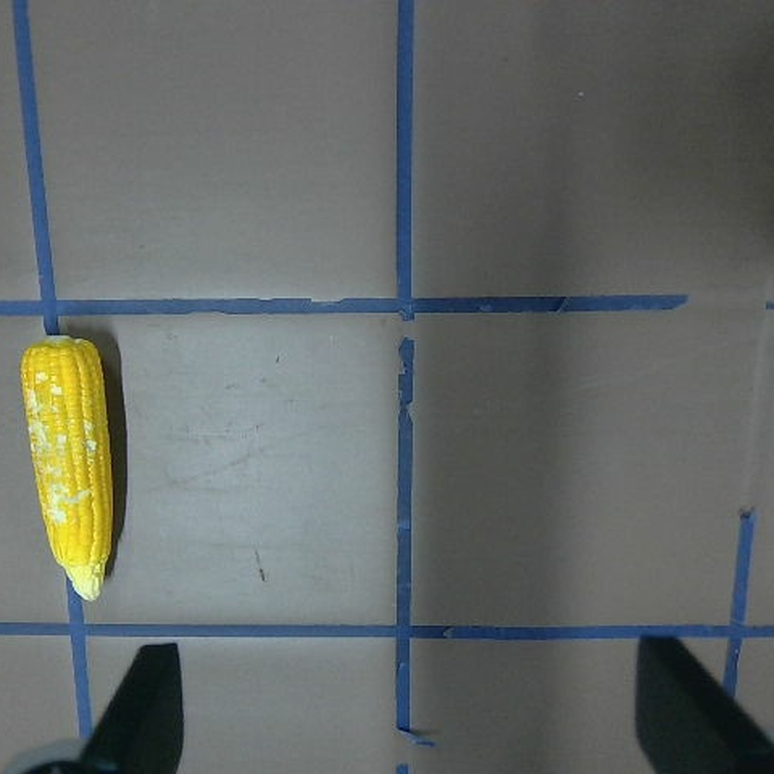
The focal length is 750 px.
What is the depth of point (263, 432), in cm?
51.2
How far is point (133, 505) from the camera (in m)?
0.526
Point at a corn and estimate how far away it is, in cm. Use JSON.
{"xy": [62, 379], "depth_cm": 45.7}
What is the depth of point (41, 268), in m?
0.491
